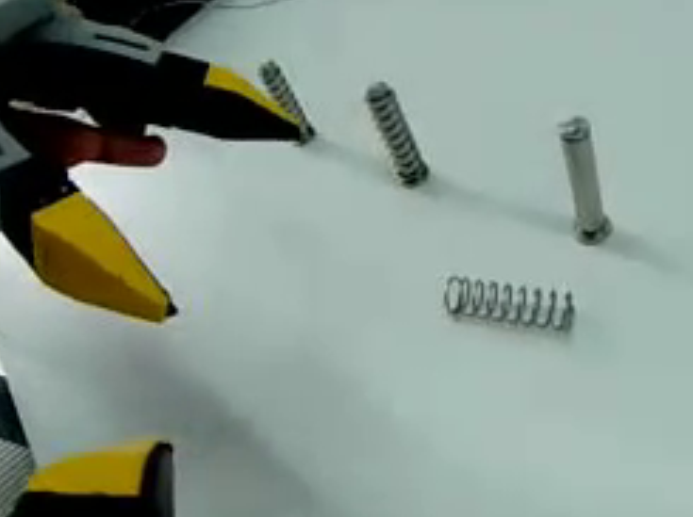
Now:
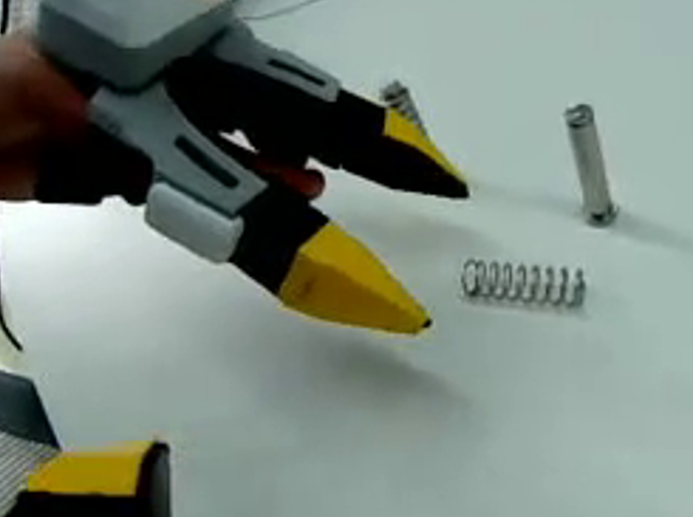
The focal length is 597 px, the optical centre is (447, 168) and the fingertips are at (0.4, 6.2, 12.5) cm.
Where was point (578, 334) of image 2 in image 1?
[566, 351]
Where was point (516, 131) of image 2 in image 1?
[509, 140]
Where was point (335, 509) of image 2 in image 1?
[330, 514]
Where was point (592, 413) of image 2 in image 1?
[579, 438]
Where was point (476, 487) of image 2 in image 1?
[469, 498]
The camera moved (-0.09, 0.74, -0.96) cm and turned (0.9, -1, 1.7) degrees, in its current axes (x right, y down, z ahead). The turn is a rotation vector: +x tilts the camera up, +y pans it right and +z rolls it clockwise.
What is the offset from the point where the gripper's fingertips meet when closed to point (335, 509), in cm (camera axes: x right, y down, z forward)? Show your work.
Same point in image 1: (330, 514)
Lens distortion: too large to triangulate
Depth ≈ 19.3 cm
Right of the camera ≈ -4.2 cm
Down from the camera ≈ 12.7 cm
From the fingertips = (right, down, depth) - fingertips = (-4.2, 12.7, 19.3) - (0.4, 6.2, 12.5) = (-4.6, 6.5, 6.8) cm
Between the fingers? no
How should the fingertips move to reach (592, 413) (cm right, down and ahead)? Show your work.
Same point in image 1: (579, 438)
Lens distortion: too large to triangulate
Depth ≈ 19.3 cm
Right of the camera ≈ 5.1 cm
Down from the camera ≈ 8.6 cm
From the fingertips = (right, down, depth) - fingertips = (5.1, 8.6, 19.3) - (0.4, 6.2, 12.5) = (4.7, 2.4, 6.8) cm
Between the fingers? no
